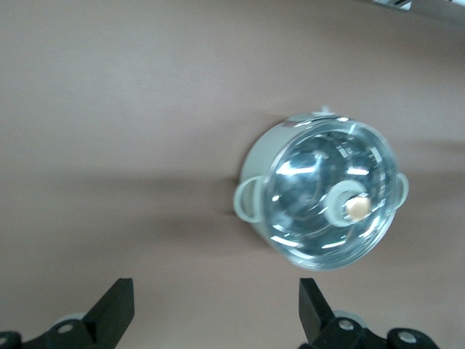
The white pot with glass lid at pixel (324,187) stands 7.3in high.
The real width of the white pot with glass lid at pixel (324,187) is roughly 10.5in.
